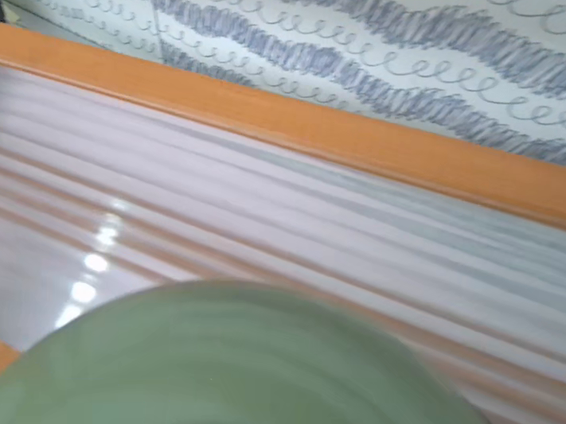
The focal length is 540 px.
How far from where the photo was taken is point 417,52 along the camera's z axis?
1.063 ft

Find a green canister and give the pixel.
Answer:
(201,391)

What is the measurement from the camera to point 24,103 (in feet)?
0.73

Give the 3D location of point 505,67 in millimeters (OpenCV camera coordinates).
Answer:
(119, -75, 302)

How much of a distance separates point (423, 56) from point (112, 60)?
0.614ft

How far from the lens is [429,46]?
318mm

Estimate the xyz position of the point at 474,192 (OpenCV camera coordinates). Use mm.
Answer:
(64, -8, 196)

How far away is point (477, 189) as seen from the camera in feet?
0.65

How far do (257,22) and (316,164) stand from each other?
0.20 meters

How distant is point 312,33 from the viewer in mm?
355

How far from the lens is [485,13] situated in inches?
11.35

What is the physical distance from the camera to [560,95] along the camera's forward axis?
0.30m

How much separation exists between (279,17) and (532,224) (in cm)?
22.8

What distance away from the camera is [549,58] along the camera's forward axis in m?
0.29
